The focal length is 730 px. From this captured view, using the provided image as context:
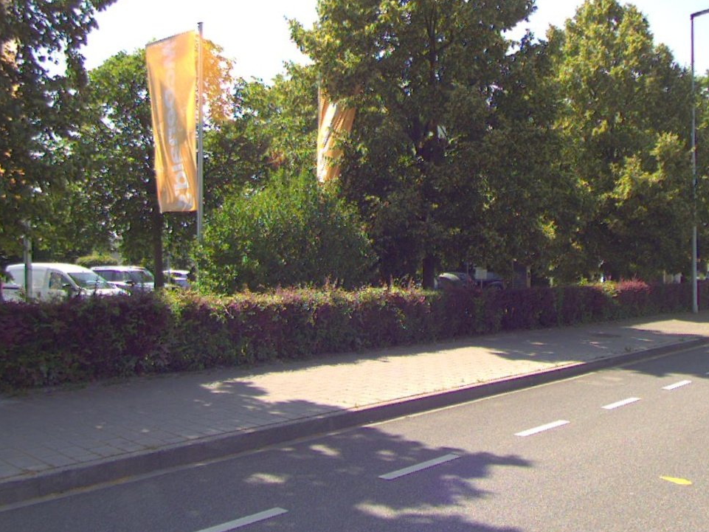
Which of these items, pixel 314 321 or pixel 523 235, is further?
pixel 523 235

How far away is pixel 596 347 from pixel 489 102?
6.73 meters

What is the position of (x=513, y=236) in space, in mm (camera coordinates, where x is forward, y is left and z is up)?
(18713, -4058, 723)

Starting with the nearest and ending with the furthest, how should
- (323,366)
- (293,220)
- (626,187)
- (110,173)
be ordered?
1. (323,366)
2. (293,220)
3. (110,173)
4. (626,187)

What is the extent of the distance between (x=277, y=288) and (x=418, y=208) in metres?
4.09

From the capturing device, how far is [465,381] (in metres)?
9.19

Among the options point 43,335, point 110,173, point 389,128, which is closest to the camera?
point 43,335

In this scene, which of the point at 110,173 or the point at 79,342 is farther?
the point at 110,173

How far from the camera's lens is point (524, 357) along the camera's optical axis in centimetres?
1136

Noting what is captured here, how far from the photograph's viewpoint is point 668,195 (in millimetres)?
24148

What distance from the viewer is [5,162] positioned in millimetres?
8549

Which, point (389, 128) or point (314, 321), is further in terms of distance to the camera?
point (389, 128)

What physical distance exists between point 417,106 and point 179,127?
516 centimetres

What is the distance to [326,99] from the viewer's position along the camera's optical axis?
1663cm

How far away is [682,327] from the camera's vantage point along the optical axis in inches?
699

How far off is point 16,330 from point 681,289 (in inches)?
920

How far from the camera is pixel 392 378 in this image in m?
9.09

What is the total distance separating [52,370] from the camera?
8.23 m

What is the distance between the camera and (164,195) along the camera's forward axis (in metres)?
15.0

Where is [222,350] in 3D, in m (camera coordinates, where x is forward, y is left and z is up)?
(10.17, 1.86, -1.14)

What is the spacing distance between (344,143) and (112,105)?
924 cm

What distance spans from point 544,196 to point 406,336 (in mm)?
6706

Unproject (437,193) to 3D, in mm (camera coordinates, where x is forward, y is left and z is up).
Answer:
(16443, -1870, 1576)
